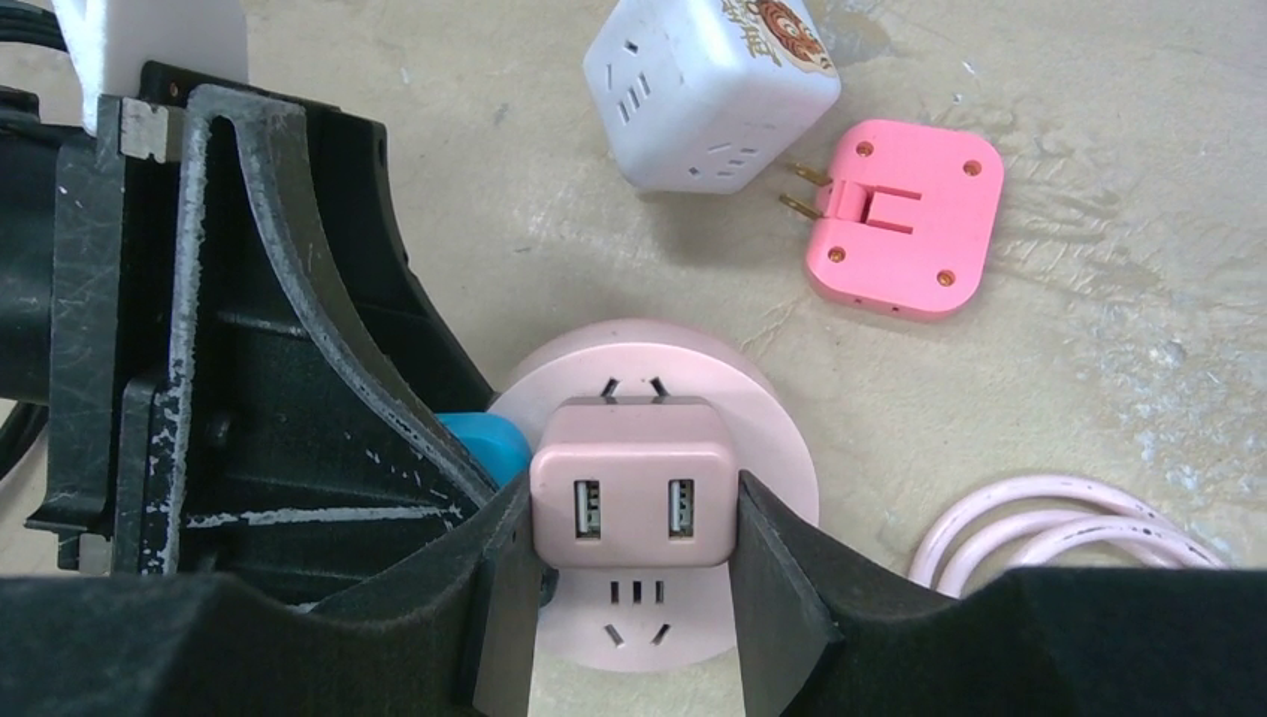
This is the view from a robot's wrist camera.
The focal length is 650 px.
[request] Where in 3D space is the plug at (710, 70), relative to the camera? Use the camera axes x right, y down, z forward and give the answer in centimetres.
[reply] (1.8, -8.2, 17.9)
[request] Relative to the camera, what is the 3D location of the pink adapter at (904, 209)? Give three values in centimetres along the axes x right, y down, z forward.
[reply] (8.7, -5.3, 21.8)
